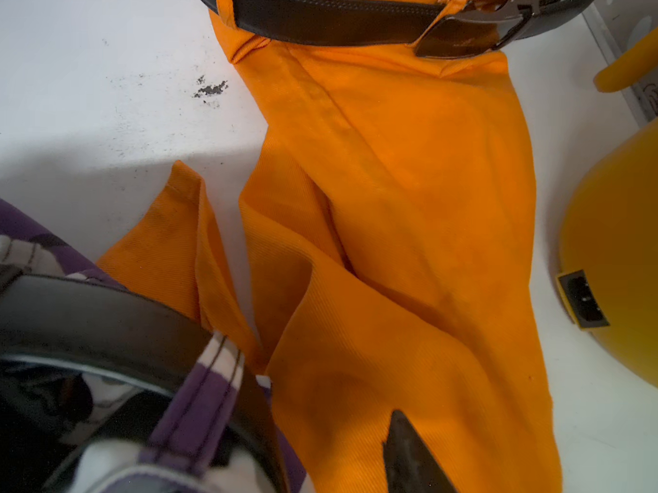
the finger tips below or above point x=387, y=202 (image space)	below
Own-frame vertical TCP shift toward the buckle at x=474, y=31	up
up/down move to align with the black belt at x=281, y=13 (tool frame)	0.116 m up
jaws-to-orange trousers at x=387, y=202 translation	0.039 m right, 0.025 m up, 0.111 m forward
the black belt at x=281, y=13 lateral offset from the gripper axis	0.023 m left
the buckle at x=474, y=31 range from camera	0.231 m
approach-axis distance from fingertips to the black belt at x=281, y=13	0.174 m
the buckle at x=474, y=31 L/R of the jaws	right
